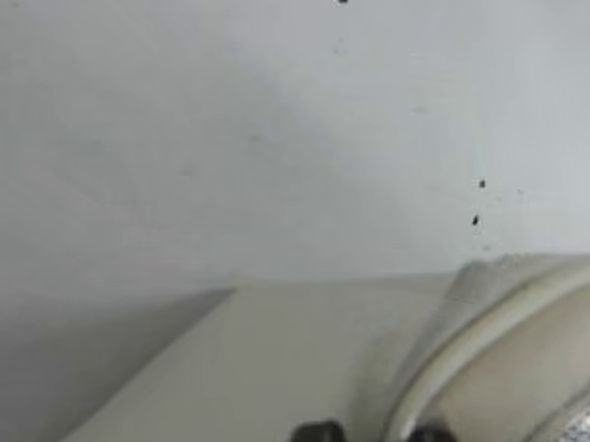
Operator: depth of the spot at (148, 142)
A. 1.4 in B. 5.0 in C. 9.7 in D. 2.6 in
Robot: C
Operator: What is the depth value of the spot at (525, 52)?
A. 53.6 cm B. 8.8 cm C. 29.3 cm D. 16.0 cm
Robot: C
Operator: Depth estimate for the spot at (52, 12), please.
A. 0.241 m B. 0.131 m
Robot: A
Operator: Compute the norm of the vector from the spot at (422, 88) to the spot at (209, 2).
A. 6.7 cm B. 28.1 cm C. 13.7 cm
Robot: A
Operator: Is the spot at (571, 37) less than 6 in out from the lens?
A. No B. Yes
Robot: A
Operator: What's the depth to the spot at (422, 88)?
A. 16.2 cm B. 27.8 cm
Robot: B
